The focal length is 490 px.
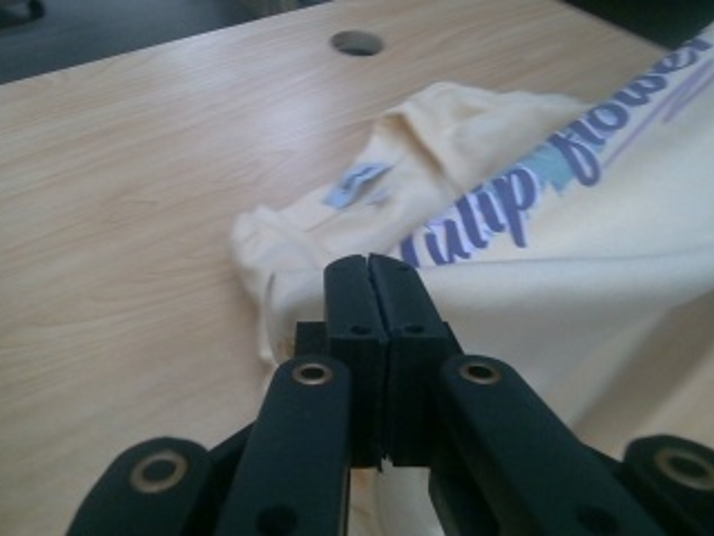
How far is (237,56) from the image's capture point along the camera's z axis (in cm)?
40.5

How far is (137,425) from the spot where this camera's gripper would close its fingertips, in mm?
145

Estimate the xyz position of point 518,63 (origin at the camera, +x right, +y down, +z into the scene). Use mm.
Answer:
(142, -181, 441)

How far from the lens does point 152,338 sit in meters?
0.23

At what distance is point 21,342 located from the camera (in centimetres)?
22.1

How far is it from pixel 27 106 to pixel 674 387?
1.459ft

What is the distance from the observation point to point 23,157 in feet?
0.99

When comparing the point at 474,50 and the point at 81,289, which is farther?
the point at 474,50

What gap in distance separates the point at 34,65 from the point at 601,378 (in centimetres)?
168.0

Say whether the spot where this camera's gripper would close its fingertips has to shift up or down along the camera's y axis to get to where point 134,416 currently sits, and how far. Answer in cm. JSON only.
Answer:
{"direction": "down", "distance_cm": 5.8}

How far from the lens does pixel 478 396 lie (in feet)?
0.22

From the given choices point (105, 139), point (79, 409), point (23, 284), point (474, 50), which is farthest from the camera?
point (474, 50)

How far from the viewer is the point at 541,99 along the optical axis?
349 millimetres

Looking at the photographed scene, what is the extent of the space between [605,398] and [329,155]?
0.22 metres

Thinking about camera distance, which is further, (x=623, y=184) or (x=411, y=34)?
(x=411, y=34)

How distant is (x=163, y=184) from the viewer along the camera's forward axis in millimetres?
300

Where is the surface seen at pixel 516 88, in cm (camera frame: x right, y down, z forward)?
(13.1, -14.9, 41.3)

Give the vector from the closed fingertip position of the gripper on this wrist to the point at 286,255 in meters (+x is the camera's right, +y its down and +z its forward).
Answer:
(-0.036, -0.014, 0.133)

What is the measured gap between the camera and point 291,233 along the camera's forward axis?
0.850ft

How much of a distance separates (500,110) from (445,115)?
0.123 feet

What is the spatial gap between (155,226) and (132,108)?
12.7 cm

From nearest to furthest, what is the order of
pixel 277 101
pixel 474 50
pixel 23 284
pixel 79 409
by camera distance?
pixel 79 409 → pixel 23 284 → pixel 277 101 → pixel 474 50

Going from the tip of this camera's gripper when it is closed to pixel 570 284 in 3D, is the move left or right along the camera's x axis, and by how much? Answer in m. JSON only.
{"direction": "right", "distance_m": 0.074}

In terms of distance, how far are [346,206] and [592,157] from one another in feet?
0.44

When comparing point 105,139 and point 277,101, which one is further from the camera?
point 277,101

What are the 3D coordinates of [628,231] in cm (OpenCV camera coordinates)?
(10.9, -1.5, 20.6)

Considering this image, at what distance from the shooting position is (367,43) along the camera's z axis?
440 mm
